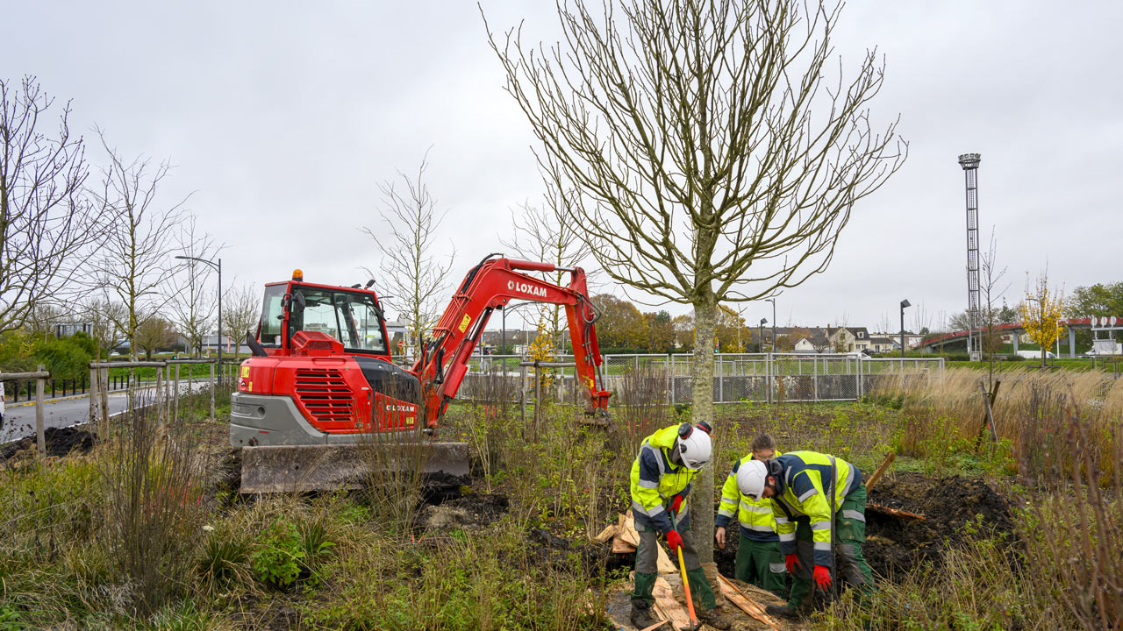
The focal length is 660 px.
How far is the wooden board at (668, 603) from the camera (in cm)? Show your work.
Endpoints: (655, 580), (687, 630)
Actual size: about 43.3 cm
Size in the image = sqrt((687 - 655)^2 + (630 - 580)^2) = 59 px
Distance = focal length * actual size / size in the image = 660 * 43.3 / 59 = 484.4 cm
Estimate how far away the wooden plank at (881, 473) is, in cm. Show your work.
Endpoints: (895, 453), (866, 491)
Actual size: about 43.7 cm
Size in the image = sqrt((895 - 866)^2 + (491 - 453)^2) = 48 px
Distance = focal length * actual size / size in the image = 660 * 43.7 / 48 = 600.9 cm
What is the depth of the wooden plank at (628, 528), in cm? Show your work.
Endpoints: (628, 510), (638, 546)
Actual size: about 33.0 cm
Size in the image = sqrt((638 - 628)^2 + (546 - 510)^2) = 37 px
Distance = focal length * actual size / size in the image = 660 * 33.0 / 37 = 588.6 cm
